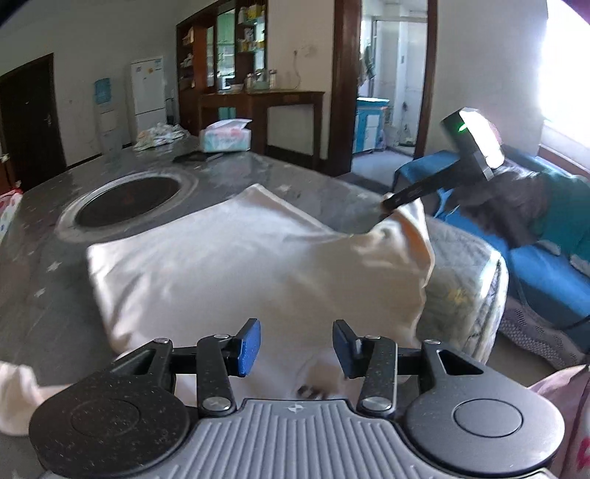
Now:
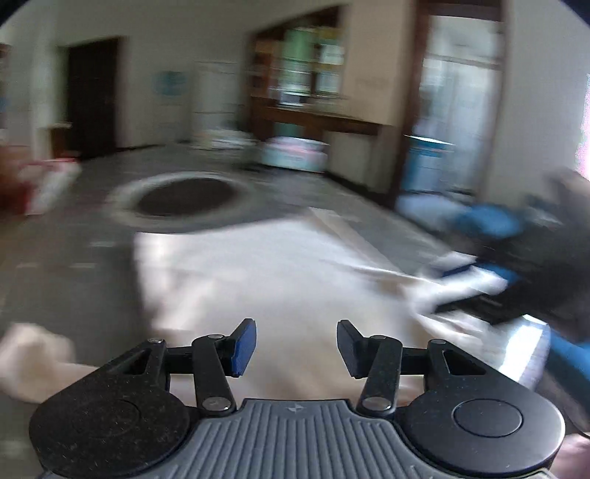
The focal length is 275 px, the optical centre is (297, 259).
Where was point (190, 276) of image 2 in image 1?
[141, 278]
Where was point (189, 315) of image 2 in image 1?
[146, 317]
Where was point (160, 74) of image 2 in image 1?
[92, 84]
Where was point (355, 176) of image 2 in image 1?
[299, 147]
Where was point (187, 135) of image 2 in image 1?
[128, 139]
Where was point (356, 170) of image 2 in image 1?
[300, 141]
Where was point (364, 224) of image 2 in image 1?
[309, 191]
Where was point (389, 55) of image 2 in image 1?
[319, 23]
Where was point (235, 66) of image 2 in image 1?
[166, 60]
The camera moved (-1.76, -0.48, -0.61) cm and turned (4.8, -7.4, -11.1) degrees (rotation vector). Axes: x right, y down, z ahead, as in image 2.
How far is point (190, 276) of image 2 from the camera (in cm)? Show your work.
Same point in image 1: (141, 278)
Lens distortion: too large to triangulate
Depth: about 28.6 cm
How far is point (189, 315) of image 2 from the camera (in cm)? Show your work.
Same point in image 1: (146, 317)
Lens distortion: too large to triangulate
Depth: about 23.9 cm
